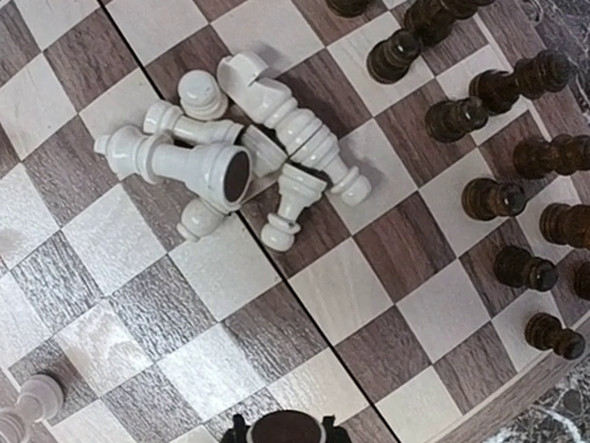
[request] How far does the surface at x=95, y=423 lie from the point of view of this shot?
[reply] 6.2 inches.
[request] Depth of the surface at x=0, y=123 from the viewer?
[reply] 5.8 inches.
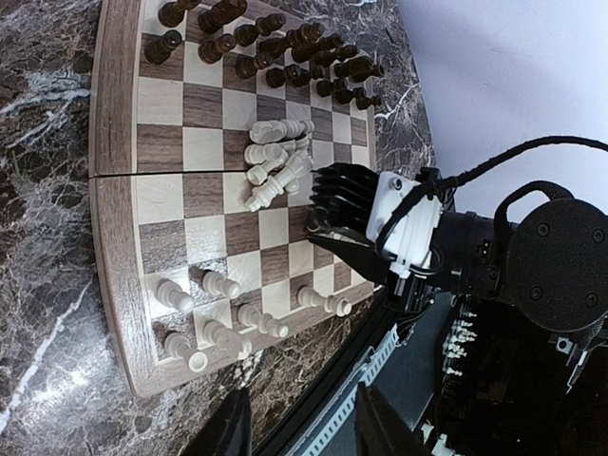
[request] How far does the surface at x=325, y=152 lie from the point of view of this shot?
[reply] 11.4 inches.
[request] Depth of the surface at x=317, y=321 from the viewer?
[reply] 11.9 inches.
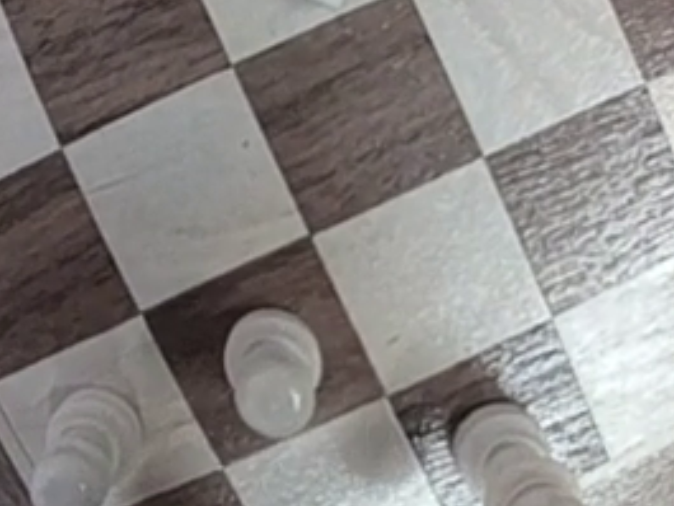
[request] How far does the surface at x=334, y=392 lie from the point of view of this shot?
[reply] 5.7 inches.
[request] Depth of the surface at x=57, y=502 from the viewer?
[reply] 4.6 inches.
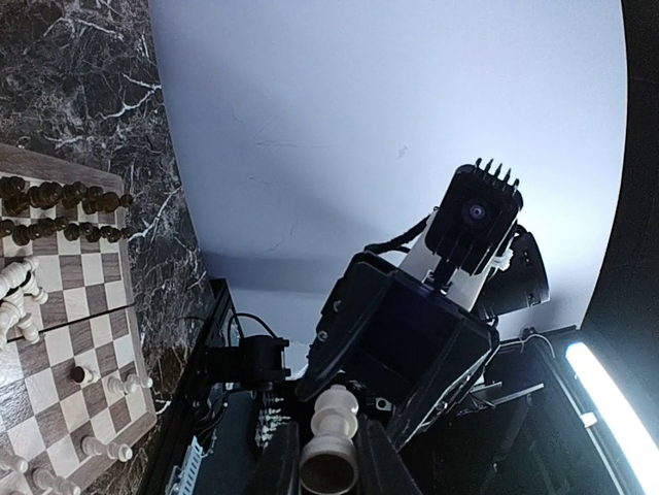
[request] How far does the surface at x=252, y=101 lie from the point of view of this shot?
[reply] 22.9 inches.
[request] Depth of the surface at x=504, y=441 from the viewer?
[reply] 132.6 inches.
